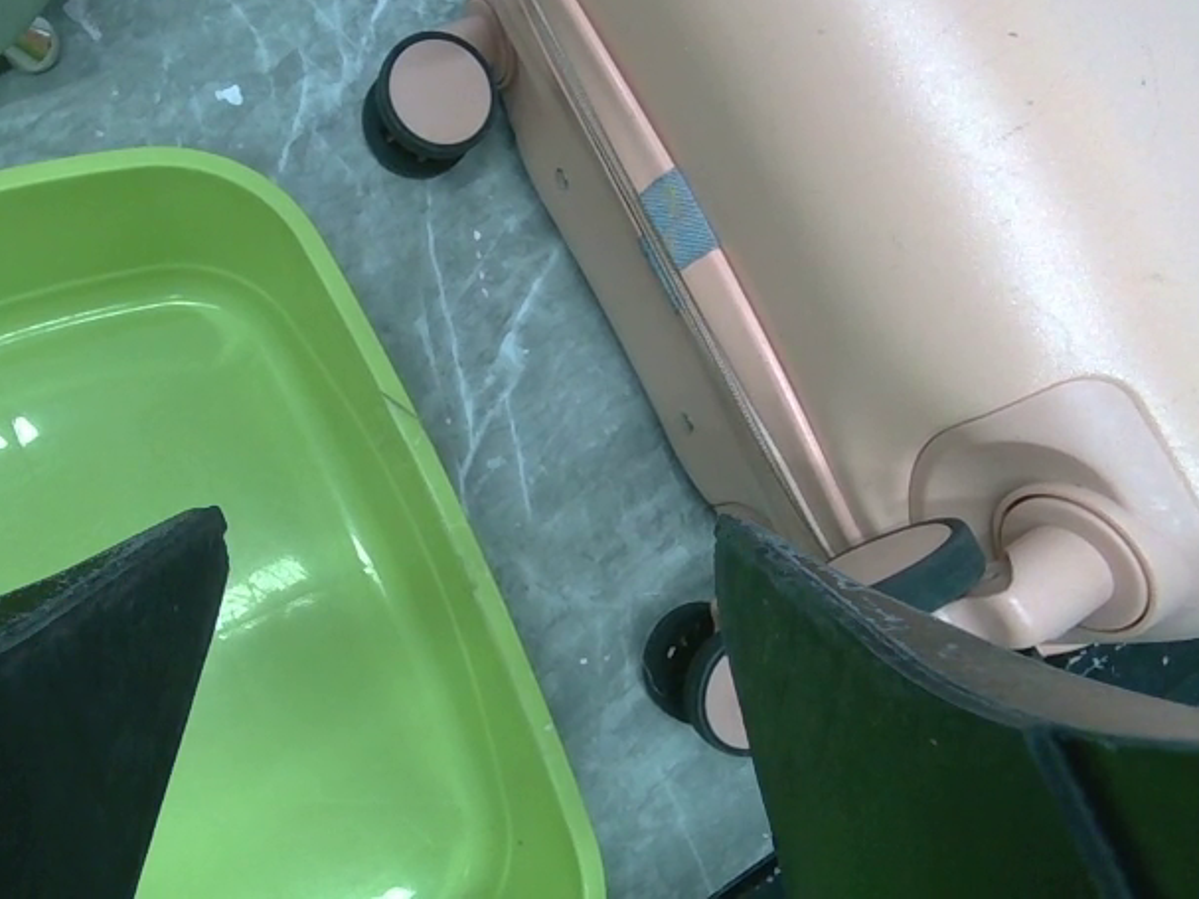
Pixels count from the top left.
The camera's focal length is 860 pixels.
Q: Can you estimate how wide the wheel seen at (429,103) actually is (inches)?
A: ~2.0 in
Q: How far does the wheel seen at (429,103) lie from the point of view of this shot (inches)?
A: ~14.8 in
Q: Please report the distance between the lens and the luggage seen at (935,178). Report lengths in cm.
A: ~22.8 cm
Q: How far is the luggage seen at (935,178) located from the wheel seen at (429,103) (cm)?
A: ~22.3 cm
